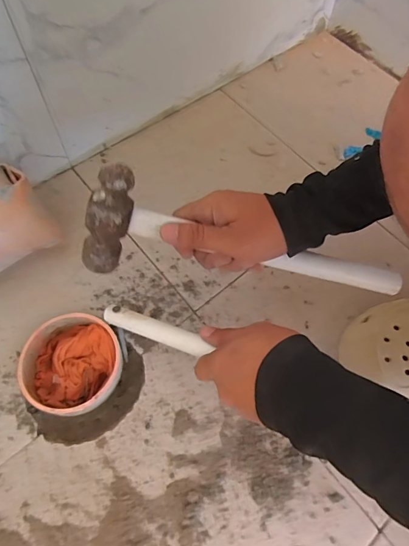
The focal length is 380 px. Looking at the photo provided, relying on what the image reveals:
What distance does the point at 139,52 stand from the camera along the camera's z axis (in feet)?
1.615

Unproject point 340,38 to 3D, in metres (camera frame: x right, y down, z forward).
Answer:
(0.272, -0.470, 0.723)

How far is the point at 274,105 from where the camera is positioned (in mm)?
655

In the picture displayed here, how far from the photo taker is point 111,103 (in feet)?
1.743

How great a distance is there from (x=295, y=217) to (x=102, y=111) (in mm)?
350

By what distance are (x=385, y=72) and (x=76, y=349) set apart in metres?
0.713

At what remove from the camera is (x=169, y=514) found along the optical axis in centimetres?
40.5

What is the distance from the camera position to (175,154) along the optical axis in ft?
1.993

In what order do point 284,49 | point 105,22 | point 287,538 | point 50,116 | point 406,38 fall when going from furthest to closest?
point 284,49
point 406,38
point 50,116
point 105,22
point 287,538

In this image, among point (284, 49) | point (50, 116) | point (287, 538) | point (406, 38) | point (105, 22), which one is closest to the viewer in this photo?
point (287, 538)

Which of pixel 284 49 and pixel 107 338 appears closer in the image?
pixel 107 338

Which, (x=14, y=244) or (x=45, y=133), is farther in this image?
(x=45, y=133)

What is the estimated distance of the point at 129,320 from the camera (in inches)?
16.39

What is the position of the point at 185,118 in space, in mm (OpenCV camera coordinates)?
(-32, -268, 644)

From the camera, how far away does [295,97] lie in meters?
0.663

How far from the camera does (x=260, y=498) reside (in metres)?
0.410

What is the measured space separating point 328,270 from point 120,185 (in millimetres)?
230

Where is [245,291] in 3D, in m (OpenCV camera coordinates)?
(0.055, 0.023, 0.509)

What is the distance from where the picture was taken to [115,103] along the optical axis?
0.536 m

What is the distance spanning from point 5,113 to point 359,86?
1.930 feet

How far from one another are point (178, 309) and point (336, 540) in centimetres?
29.1

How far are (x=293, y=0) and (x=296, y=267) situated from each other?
504mm

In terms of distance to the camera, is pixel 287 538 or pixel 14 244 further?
pixel 14 244
